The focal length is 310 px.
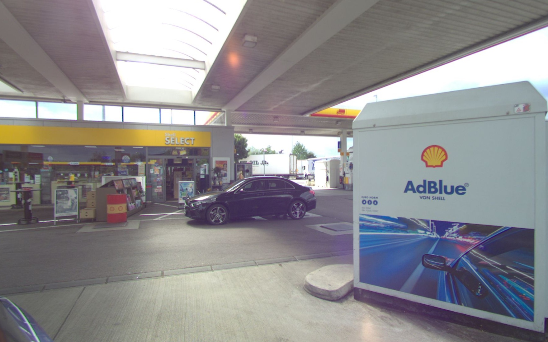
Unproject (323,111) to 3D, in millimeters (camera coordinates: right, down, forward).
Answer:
(3195, -3717, 19827)

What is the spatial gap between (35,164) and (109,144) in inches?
432

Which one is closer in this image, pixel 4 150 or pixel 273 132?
pixel 4 150

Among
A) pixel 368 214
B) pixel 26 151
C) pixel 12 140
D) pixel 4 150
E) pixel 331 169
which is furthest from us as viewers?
pixel 331 169

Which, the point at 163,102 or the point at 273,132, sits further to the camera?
the point at 273,132

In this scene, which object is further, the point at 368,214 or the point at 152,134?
the point at 152,134

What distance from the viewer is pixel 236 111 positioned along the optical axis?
1791 centimetres

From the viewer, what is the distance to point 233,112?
17.8 meters

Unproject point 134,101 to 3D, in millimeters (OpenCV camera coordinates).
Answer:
(-6770, -3286, 15027)

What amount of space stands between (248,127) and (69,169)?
1330cm

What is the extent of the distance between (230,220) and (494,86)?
8.70m

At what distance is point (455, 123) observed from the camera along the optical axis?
9.98ft

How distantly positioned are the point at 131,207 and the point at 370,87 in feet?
35.9

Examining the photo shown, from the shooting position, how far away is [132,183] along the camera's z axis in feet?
41.3

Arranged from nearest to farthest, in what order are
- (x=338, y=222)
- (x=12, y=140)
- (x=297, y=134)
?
(x=338, y=222), (x=12, y=140), (x=297, y=134)

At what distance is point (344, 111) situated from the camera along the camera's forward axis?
67.4 feet

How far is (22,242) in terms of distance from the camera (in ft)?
24.4

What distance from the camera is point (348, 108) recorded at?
20.7m

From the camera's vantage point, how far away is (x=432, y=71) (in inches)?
121

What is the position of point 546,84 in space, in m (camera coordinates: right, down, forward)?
(2.29, -0.70, 2.60)

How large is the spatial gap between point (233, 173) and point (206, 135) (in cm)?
255

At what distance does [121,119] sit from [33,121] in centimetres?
359

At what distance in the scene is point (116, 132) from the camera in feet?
49.9
